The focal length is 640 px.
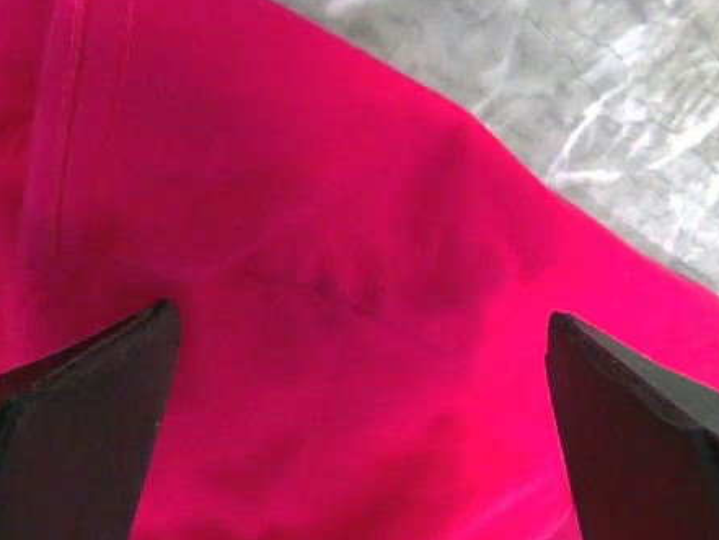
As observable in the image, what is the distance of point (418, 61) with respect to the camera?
0.153 metres

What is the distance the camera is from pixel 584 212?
0.198 m

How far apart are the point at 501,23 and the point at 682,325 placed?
0.146 m

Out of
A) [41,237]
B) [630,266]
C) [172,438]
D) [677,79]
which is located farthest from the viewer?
[630,266]

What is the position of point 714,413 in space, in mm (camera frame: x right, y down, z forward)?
(49, 20, 85)

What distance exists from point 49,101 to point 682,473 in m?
0.122

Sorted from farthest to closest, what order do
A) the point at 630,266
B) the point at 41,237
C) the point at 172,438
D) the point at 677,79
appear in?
the point at 630,266, the point at 677,79, the point at 172,438, the point at 41,237

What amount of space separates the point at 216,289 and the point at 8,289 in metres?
0.043

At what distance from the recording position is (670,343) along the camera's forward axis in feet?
0.787

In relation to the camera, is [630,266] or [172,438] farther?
[630,266]

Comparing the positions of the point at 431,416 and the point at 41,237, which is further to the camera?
the point at 431,416

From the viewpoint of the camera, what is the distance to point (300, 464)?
0.599 feet

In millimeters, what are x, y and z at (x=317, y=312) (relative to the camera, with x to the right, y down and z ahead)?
(-11, 11, 168)

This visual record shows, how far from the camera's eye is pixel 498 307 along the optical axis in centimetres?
19.1

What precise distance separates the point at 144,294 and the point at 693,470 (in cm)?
11.4

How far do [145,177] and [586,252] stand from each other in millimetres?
135

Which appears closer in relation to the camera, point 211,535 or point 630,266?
point 211,535

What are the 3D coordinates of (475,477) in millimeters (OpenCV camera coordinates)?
(38, 68, 211)

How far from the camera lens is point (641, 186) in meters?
0.202

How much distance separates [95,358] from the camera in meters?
0.112

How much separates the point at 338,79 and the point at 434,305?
0.233 feet

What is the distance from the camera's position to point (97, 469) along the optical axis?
0.112 metres

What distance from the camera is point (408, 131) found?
154 mm
